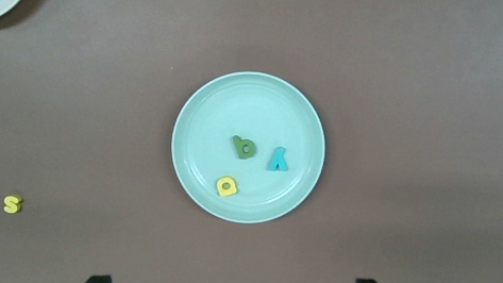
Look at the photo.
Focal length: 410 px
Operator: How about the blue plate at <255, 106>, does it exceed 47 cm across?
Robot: no
